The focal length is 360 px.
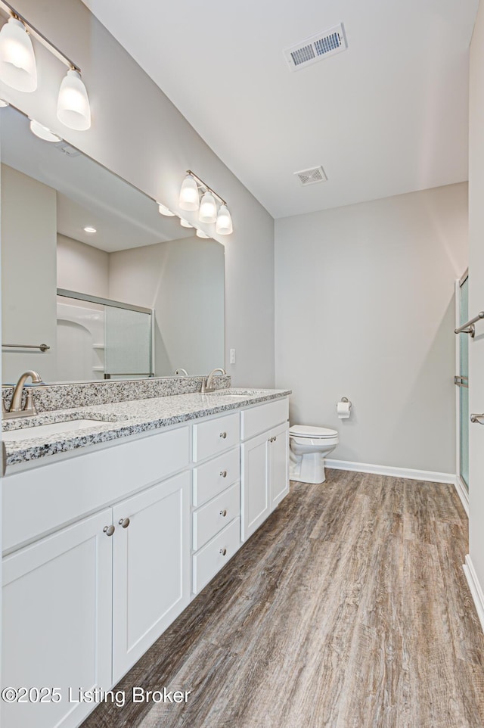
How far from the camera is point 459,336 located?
9.12 feet

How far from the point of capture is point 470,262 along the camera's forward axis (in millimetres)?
1748

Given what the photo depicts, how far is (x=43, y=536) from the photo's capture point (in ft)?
2.69

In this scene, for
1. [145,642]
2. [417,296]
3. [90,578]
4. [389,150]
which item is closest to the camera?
[90,578]

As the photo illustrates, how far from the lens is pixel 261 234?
3305 mm

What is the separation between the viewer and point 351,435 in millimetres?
3271

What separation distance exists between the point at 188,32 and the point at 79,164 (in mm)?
834

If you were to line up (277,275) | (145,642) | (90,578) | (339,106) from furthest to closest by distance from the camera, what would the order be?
1. (277,275)
2. (339,106)
3. (145,642)
4. (90,578)

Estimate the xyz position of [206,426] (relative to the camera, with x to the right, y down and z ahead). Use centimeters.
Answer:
(-14, 25, 146)

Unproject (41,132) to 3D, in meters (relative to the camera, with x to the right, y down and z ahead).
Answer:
(-0.75, -0.86, 1.34)

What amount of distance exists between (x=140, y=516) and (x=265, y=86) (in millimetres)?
2201

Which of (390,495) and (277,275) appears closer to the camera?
(390,495)

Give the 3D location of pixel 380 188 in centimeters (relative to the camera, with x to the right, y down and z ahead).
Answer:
(115, -146, 300)

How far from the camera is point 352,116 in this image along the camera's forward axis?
2195mm

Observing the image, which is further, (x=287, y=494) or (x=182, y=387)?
(x=287, y=494)

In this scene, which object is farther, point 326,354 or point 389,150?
point 326,354

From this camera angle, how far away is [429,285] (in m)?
2.98

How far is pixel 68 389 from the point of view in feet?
4.73

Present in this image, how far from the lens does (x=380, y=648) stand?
1278 millimetres

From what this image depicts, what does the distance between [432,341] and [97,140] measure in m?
2.72

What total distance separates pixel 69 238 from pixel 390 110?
1980mm

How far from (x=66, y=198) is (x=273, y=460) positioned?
5.53 feet

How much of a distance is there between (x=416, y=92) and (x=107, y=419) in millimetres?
2346
